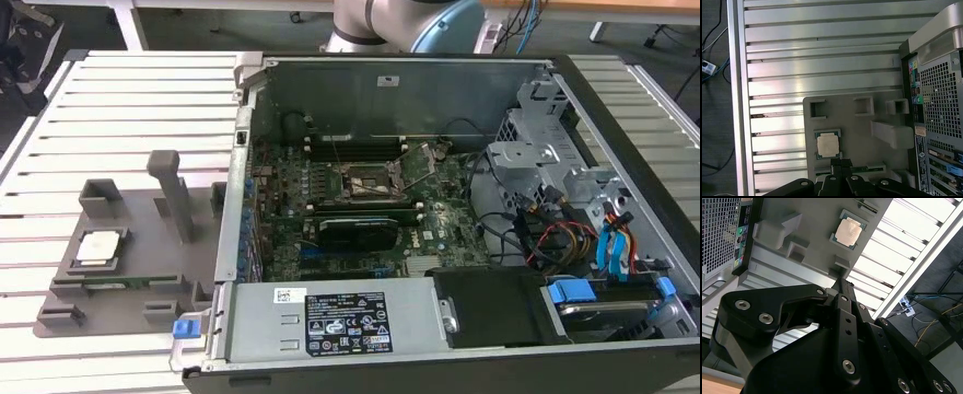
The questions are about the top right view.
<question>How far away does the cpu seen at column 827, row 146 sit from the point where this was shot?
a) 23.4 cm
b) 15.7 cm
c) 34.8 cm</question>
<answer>c</answer>
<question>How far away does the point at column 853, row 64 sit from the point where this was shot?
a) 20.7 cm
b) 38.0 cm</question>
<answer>b</answer>
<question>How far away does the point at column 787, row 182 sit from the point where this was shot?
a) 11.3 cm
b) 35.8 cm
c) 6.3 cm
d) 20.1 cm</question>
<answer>b</answer>
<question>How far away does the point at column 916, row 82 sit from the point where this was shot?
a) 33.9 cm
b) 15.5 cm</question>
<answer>a</answer>
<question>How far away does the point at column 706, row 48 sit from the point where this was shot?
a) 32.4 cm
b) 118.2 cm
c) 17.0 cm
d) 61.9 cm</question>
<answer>b</answer>
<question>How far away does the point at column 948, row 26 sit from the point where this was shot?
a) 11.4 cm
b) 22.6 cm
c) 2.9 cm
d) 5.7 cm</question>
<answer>b</answer>
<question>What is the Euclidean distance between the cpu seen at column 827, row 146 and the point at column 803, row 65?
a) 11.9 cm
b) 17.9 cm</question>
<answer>b</answer>
